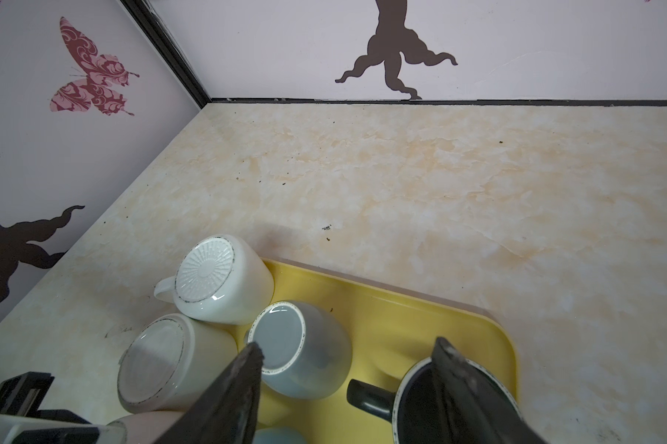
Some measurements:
<question>From the wrist cam's point of view, where is the handle at x=366, y=396 relative to the gripper's aim, horizontally and vertically?</question>
<answer>Right by 0.6 inches, down by 4.4 inches</answer>
<question>Check: the yellow tray at x=393, y=324 lies to the left of the end effector? (yes/no)</question>
<answer>No</answer>
<question>how much further forward from the jaw tips to the yellow tray at x=393, y=324</question>
<answer>5.5 inches</answer>
